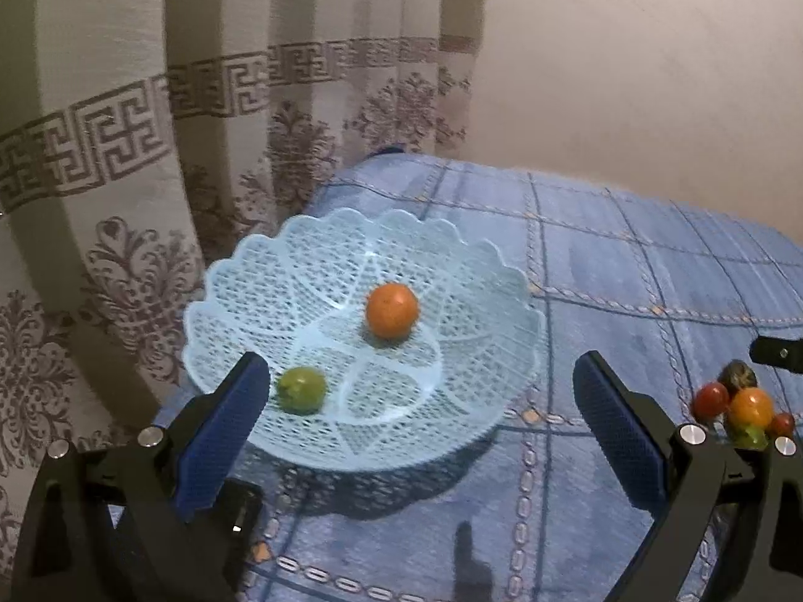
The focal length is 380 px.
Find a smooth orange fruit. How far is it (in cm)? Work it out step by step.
Location: (392, 306)
Edges: (392, 283), (392, 338)
Apparent size = 338 − 283 = 55 px
Physical size ≈ 3.9 cm
Distance = focal length × physical size ÷ apparent size = 380 × 3.9 ÷ 55 = 26.9 cm
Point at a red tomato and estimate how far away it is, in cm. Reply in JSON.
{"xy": [711, 401], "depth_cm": 20.0}
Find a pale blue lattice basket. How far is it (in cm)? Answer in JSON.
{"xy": [290, 295], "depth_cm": 28.0}
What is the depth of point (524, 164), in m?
1.173
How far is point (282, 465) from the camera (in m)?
0.179
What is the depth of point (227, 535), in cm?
13.6
